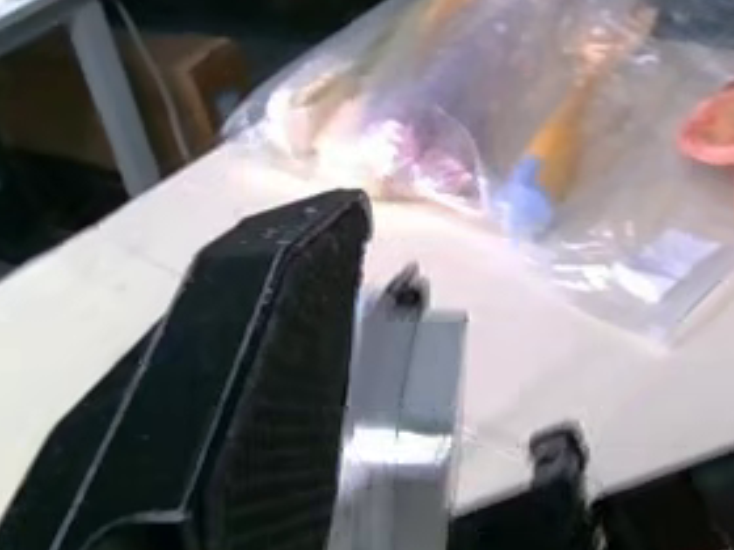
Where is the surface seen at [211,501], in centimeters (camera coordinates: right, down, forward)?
(-0.9, 1.3, 6.5)

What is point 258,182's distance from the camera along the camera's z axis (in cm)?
75.3

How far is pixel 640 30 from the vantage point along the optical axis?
0.69 m

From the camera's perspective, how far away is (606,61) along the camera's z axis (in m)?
0.67

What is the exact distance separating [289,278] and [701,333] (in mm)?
458

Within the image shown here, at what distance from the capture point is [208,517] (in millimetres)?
64

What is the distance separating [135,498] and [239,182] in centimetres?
70.9

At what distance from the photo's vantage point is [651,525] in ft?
0.67

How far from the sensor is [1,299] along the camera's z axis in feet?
2.41

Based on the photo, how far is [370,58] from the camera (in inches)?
27.80

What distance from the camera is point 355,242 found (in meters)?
0.10

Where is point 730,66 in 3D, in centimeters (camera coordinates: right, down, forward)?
(23.0, -13.2, 63.3)

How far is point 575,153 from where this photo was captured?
2.033 feet

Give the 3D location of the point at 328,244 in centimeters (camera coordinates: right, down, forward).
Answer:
(-0.3, -0.3, 8.6)
